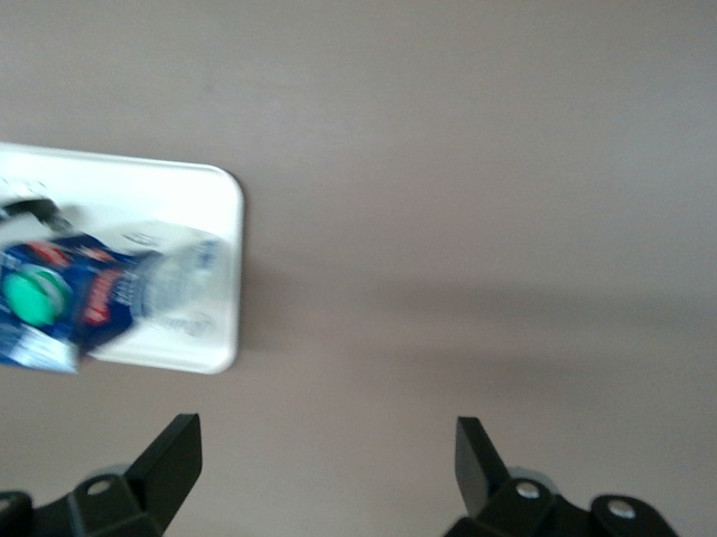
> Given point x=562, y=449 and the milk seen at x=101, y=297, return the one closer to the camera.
The nearer one is the milk seen at x=101, y=297.
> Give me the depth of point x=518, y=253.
Approximately 0.429 m.
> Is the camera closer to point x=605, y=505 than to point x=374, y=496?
Yes.
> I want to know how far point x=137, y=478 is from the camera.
The depth is 0.113 m.
